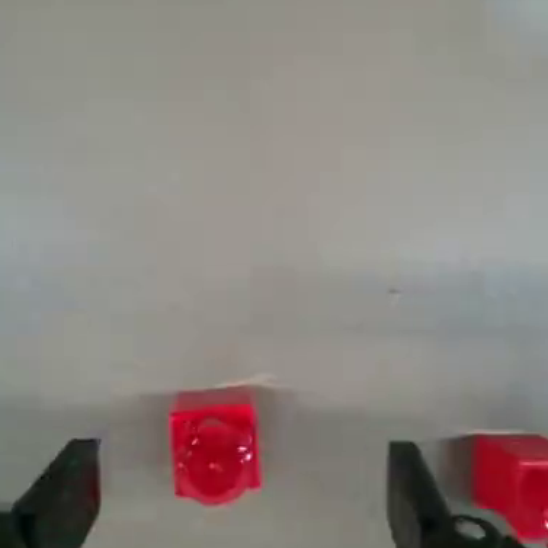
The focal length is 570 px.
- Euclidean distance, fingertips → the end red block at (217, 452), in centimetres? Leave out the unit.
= 4.2
